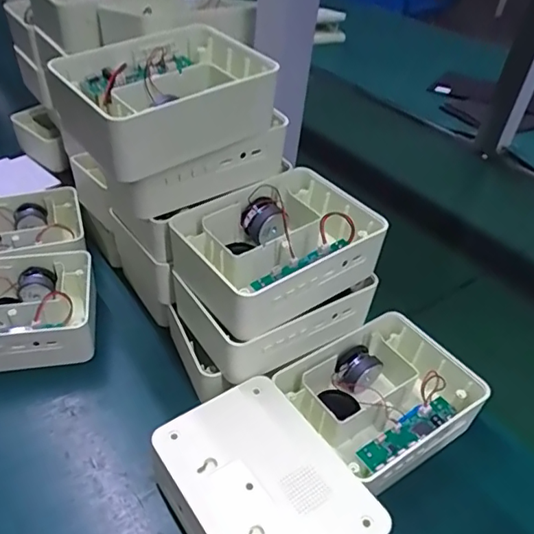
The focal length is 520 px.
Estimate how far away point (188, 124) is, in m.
0.374
